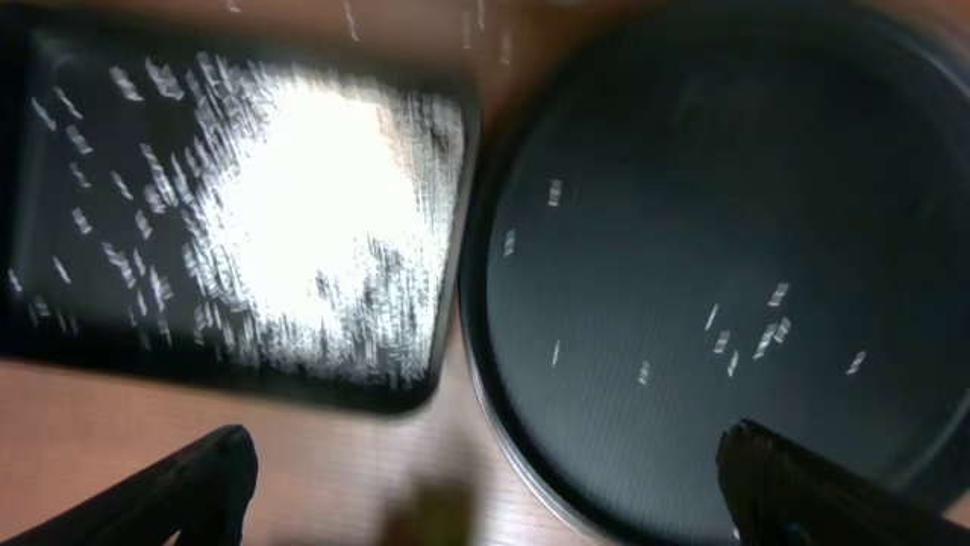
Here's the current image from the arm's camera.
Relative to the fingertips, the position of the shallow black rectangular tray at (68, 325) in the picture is higher.
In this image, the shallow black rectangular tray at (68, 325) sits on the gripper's left.
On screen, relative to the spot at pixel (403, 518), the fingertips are higher.
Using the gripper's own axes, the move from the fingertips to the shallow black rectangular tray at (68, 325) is 0.248 m to the left, 0.082 m down and 0.175 m forward.
